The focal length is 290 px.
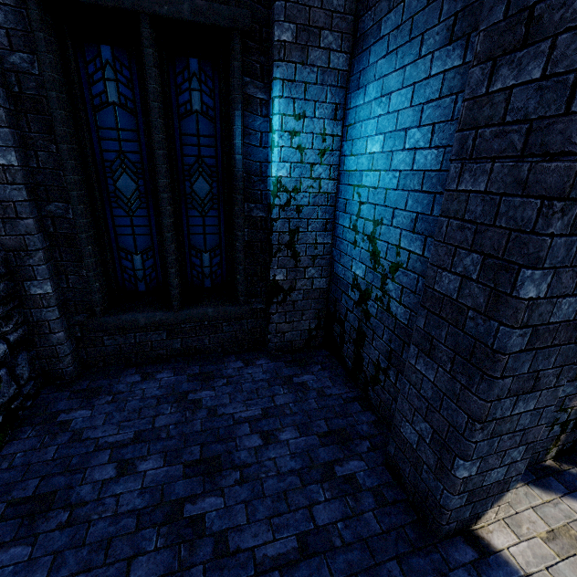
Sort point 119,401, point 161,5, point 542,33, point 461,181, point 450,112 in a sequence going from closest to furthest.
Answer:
point 542,33 < point 461,181 < point 450,112 < point 161,5 < point 119,401

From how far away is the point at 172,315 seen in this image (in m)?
4.40

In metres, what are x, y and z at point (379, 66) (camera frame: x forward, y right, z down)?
(3.30, 1.03, -2.52)

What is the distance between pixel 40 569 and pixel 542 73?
4.63 m

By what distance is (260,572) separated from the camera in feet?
7.41

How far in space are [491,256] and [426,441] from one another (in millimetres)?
1676

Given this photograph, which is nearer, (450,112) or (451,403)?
(451,403)

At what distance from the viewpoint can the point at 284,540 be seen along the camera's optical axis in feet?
8.08

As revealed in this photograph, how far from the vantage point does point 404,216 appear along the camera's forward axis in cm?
305

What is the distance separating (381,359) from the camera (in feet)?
12.0

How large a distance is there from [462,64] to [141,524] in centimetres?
464

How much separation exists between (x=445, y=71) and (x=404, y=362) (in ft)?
9.03

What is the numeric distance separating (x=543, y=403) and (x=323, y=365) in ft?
9.62

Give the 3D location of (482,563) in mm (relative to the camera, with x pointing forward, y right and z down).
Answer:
(2367, 1577, 2236)

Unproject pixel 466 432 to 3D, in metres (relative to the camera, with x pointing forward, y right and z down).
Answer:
(2.13, 1.30, 1.05)

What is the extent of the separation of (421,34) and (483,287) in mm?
2449

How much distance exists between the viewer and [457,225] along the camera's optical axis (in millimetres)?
2078

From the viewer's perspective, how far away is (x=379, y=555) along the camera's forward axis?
2.39 meters

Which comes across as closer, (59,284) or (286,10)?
(286,10)

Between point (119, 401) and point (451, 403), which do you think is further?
point (119, 401)

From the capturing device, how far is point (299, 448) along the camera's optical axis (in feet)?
10.8

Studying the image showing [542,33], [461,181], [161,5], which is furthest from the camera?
[161,5]

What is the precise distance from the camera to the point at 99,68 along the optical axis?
3552 millimetres
